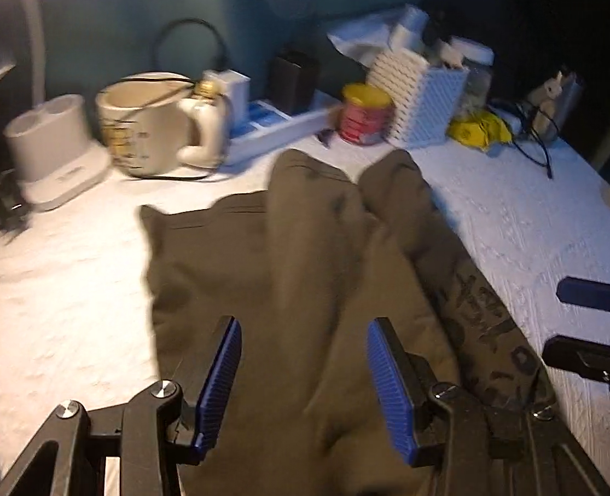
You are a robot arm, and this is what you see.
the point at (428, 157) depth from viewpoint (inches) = 16
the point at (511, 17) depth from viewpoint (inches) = 18
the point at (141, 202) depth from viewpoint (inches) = 11
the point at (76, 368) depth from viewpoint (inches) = 7
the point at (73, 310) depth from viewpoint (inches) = 8
